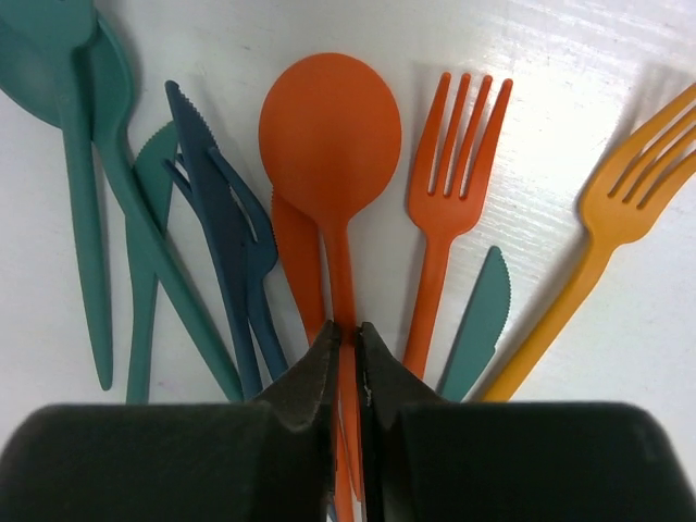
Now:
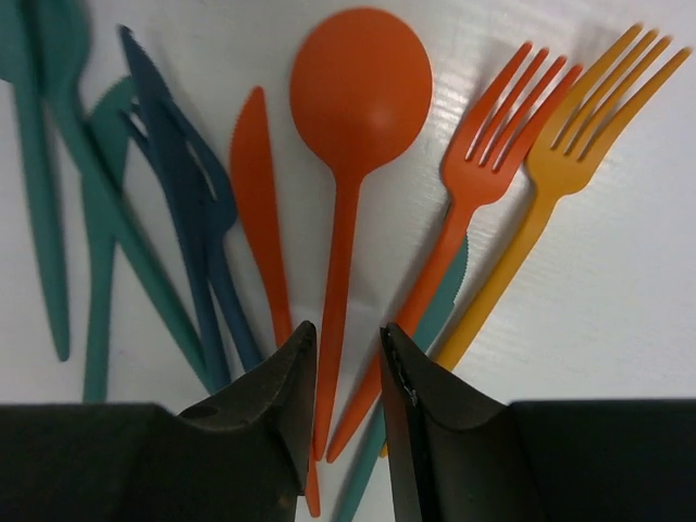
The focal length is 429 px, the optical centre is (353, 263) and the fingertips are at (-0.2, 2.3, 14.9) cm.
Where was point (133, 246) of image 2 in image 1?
[174, 284]
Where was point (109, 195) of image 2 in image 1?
[152, 235]
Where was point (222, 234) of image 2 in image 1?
[263, 276]
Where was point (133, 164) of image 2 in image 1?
[176, 207]
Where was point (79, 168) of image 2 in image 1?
[124, 210]
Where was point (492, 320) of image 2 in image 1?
[540, 367]
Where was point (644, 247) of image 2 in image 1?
out of view
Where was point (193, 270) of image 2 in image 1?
[232, 310]
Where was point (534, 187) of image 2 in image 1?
[589, 235]
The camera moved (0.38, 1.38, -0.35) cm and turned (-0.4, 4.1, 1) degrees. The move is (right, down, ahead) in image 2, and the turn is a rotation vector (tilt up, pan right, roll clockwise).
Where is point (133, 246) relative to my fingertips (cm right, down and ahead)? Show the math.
In image 1: (174, 284)
Lens distortion: small
Without the rotation = (174, 284) rotated by (0.4, -4.1, -1) degrees = (137, 285)
Shift in y = 285 - 246 = 39 px
Pixels from centre = 285 - 263 = 22 px
Depth = (focal length × move down - pixels from centre × move ahead) / shift = (429 × 1.38 - 22 × (-0.35)) / 39 = (592.02 - (-7.7)) / 39 = 599.72 / 39 = 15.4 cm
Right of the camera = (x - centre x) × depth / focal length = (133 - 353) × 15.4 / 429 = -7.9 cm
Down from the camera = (y - centre y) × depth / focal length = (246 - 263) × 15.4 / 429 = -0.6 cm
From the fingertips = (right, down, depth) - fingertips = (-7.9, -0.6, 15.4) - (-0.2, 2.3, 14.9) = (-7.7, -2.9, 0.5) cm
Is that point where the fingertips would close? no
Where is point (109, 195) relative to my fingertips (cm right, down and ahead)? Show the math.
In image 1: (152, 235)
Lens distortion: small
Without the rotation = (152, 235) rotated by (0.4, -4.1, -1) degrees = (113, 235)
Shift in y = 235 - 195 = 40 px
Pixels from centre = 235 - 263 = -28 px
Depth = (focal length × move down - pixels from centre × move ahead) / shift = (429 × 1.38 - (-28) × (-0.35)) / 40 = (592.02 - 9.8) / 40 = 582.22 / 40 = 14.6 cm
Right of the camera = (x - centre x) × depth / focal length = (109 - 353) × 14.6 / 429 = -8.3 cm
Down from the camera = (y - centre y) × depth / focal length = (195 - 263) × 14.6 / 429 = -2.3 cm
From the fingertips = (right, down, depth) - fingertips = (-8.3, -2.3, 14.6) - (-0.2, 2.3, 14.9) = (-8.1, -4.6, -0.3) cm
Is that point where the fingertips would close? no
